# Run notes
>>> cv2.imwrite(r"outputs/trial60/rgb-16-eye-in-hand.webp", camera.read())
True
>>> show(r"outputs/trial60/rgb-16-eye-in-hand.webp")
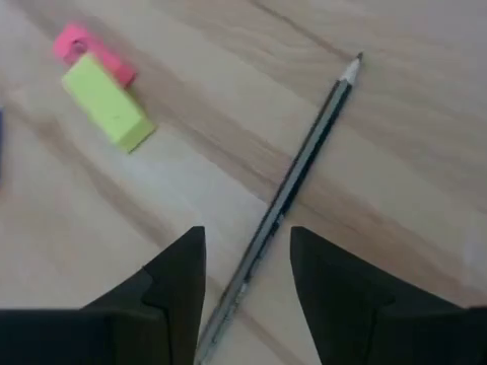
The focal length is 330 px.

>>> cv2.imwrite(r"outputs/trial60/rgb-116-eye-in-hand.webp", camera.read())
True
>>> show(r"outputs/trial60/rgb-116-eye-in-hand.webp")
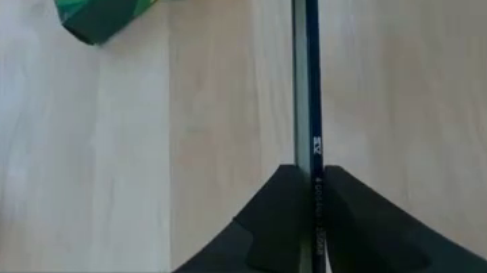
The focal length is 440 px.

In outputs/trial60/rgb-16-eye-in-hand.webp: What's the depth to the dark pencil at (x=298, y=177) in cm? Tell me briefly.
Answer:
Somewhere near 13.8 cm.
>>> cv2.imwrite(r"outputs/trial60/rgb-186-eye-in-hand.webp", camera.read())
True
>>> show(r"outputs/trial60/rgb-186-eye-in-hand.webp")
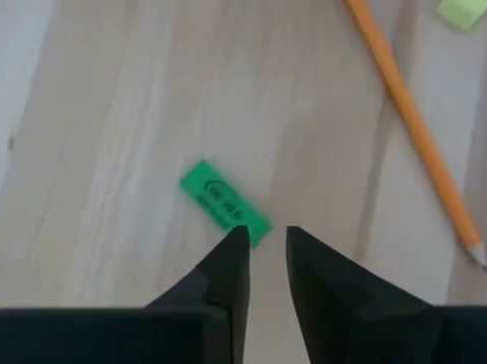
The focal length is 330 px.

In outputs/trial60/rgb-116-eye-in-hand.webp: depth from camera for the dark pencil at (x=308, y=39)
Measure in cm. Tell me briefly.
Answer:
Somewhere near 10.4 cm.
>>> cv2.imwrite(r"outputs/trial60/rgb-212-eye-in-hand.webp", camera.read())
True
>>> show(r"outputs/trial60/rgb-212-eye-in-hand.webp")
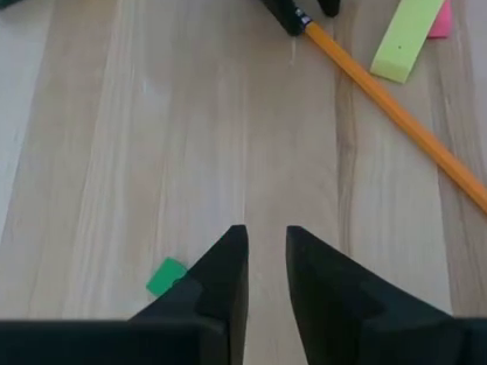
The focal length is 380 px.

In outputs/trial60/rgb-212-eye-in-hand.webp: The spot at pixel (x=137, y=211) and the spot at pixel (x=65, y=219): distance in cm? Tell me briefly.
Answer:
It comes to 4.2 cm.
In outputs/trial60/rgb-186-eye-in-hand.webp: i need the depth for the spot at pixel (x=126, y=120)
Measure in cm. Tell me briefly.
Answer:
It's roughly 16.8 cm from the lens.
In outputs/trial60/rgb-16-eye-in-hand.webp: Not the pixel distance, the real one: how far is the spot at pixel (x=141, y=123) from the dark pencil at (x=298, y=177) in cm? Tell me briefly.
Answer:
Looks like 7.7 cm.
